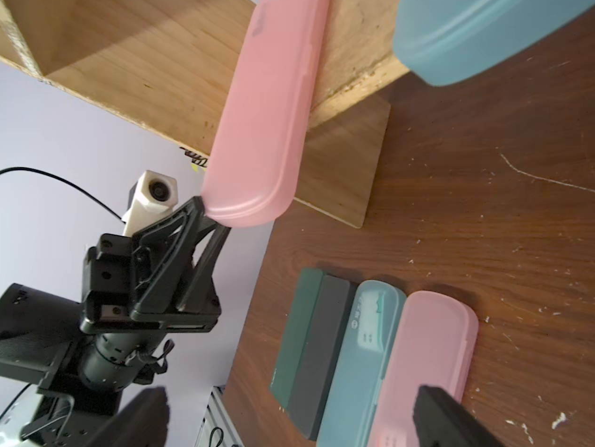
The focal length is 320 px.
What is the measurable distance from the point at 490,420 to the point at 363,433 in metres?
0.136

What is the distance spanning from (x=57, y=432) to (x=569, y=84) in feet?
1.825

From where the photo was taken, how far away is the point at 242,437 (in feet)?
1.976

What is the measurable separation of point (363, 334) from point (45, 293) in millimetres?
337

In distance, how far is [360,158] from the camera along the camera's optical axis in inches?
19.39

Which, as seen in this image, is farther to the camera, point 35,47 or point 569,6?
point 35,47

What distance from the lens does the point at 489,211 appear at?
0.327 m

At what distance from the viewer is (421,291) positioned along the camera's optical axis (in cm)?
34.7

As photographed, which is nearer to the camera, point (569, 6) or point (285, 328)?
point (569, 6)

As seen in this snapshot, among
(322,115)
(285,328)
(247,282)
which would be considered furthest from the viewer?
(247,282)

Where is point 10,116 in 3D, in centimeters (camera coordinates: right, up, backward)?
(-56.5, 19.5, -58.8)

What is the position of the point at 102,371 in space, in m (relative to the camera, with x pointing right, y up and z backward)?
(-0.173, -0.123, -0.269)

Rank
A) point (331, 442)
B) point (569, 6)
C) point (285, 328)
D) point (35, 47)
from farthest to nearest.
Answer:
point (285, 328) > point (331, 442) > point (35, 47) > point (569, 6)

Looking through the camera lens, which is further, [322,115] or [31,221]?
[31,221]

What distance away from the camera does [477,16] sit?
9.1cm

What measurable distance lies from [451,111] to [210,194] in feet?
1.100

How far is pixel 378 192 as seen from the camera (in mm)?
484

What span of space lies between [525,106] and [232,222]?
1.026ft

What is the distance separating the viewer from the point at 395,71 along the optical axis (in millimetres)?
162

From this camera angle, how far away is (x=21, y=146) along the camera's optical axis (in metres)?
0.597

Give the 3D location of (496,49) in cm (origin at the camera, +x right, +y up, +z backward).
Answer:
(5.8, 4.8, -9.7)

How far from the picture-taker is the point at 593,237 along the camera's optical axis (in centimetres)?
24.9

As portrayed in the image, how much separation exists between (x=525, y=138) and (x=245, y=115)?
0.885 ft
